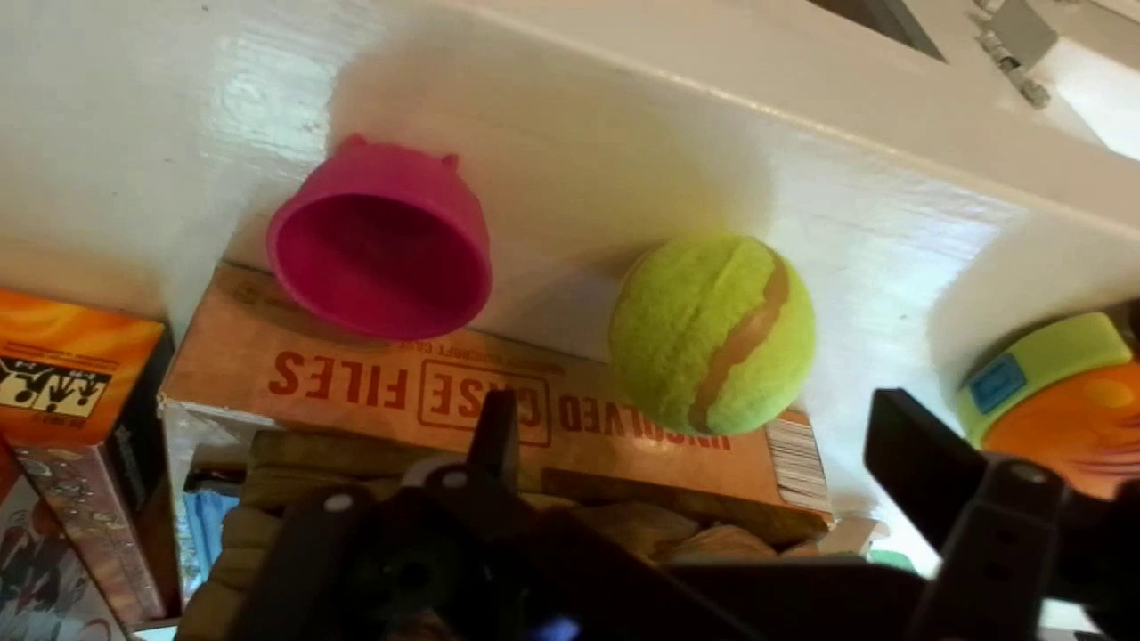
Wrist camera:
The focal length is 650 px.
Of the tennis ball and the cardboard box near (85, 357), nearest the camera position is the tennis ball.
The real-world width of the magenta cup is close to 5.4 centimeters.
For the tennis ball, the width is 5.9 centimeters.
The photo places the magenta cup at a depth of 20.6 centimeters.
